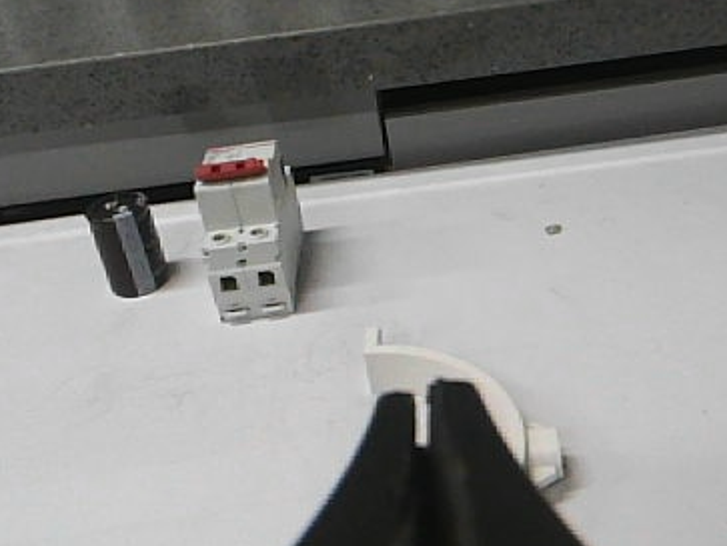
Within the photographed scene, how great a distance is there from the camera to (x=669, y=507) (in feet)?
1.10

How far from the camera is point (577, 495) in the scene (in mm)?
346

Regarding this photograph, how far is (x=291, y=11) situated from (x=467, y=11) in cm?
10.7

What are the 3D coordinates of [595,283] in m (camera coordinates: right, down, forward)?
(0.107, 0.005, 0.450)

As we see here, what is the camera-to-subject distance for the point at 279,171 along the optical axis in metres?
0.48

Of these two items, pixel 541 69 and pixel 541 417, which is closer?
pixel 541 417

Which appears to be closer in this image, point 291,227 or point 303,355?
point 303,355

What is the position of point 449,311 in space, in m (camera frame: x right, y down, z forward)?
(0.039, 0.017, 0.452)

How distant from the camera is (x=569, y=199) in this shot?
0.52 metres

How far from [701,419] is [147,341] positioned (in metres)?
0.25

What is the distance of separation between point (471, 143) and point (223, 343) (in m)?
0.20

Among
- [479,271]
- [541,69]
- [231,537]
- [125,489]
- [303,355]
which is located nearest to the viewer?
[231,537]

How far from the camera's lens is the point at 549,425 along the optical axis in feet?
1.24

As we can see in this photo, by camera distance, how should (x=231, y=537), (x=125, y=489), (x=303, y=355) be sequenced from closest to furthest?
1. (x=231, y=537)
2. (x=125, y=489)
3. (x=303, y=355)

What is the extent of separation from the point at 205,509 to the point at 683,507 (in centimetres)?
17.0

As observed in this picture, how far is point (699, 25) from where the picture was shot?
513 millimetres

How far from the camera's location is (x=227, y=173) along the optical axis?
454 mm

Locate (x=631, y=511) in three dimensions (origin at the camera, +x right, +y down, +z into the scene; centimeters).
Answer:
(9.0, 8.0, 33.6)

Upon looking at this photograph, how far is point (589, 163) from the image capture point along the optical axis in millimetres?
547

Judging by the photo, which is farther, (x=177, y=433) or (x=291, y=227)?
(x=291, y=227)

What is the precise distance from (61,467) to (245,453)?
7.4 centimetres

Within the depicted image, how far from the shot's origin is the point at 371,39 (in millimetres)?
523

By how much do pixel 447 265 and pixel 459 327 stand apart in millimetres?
52
